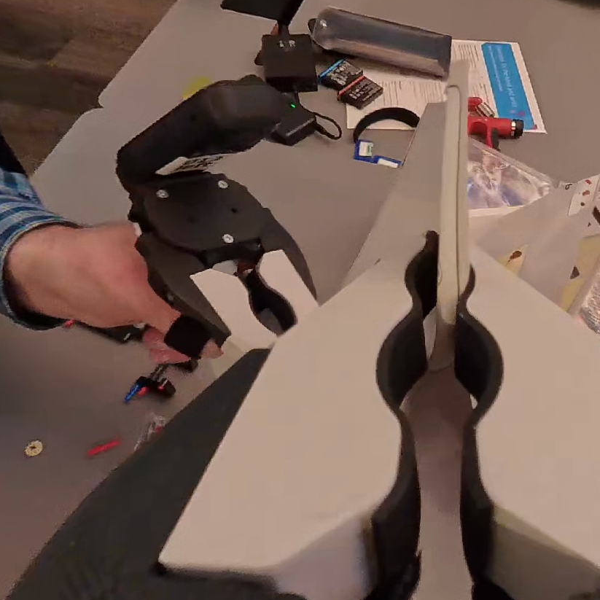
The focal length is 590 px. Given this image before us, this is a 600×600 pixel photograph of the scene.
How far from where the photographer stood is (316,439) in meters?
0.080

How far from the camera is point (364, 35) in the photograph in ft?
2.857

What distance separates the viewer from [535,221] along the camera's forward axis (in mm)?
272

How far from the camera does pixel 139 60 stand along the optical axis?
0.894 m

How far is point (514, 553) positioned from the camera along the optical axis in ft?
0.218

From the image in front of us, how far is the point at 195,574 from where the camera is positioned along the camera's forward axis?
6.8cm

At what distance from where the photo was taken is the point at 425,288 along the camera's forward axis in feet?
0.388

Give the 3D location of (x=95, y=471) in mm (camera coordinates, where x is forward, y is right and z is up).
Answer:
(555, -161, -145)

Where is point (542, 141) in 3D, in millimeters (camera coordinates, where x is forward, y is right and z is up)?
(768, 342, 225)

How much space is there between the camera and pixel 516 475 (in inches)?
2.73

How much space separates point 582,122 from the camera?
78.4 cm

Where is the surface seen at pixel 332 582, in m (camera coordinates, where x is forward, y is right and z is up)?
(0.069, 0.004, -0.033)
